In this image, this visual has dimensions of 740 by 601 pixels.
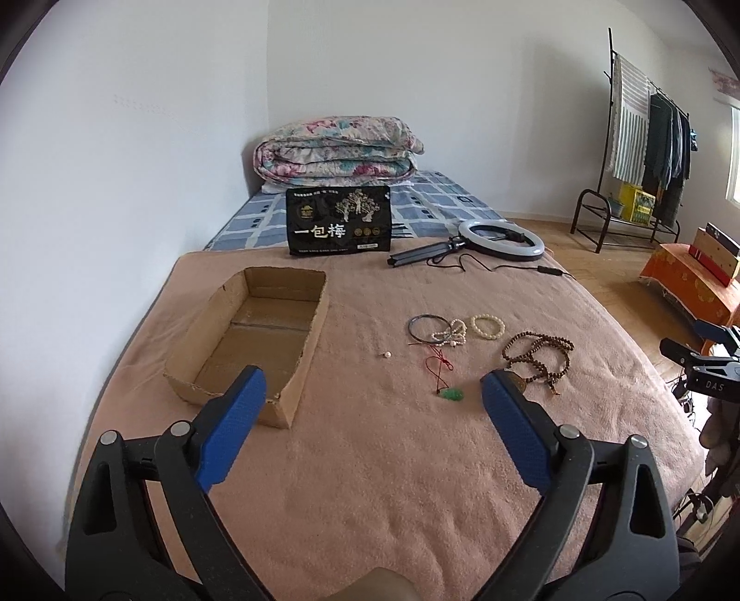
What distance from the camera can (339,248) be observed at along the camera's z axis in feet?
2.074

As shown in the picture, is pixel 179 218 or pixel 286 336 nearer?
pixel 286 336

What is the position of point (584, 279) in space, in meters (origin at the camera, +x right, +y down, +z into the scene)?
(1.140, -0.064, 1.212)

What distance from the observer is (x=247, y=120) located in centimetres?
103.2

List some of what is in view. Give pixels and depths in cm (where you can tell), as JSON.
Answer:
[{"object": "loose pearl", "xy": [385, 354], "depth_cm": 39.3}, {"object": "open cardboard box", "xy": [259, 342], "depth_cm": 40.3}, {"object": "black snack bag", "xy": [340, 226], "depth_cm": 62.0}, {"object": "brown bead necklace", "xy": [539, 354]}, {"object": "folded quilt", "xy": [336, 150], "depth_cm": 111.6}, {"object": "cream bead bracelet", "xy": [487, 326]}]

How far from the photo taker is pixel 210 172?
757mm

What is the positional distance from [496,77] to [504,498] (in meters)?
2.036

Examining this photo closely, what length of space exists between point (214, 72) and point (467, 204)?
1086mm

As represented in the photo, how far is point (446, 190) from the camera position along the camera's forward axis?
4.107 feet

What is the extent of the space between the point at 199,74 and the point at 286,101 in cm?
89.4

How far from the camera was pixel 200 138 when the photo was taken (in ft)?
2.144

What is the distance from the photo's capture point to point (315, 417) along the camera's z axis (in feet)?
1.018

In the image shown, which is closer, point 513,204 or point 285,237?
point 285,237

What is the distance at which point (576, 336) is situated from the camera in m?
0.414

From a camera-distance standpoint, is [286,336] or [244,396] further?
[286,336]

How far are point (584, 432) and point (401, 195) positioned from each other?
3.433 ft

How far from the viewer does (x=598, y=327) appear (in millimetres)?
429

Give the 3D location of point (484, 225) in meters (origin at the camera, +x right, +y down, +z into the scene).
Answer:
(0.350, -0.201, 0.816)
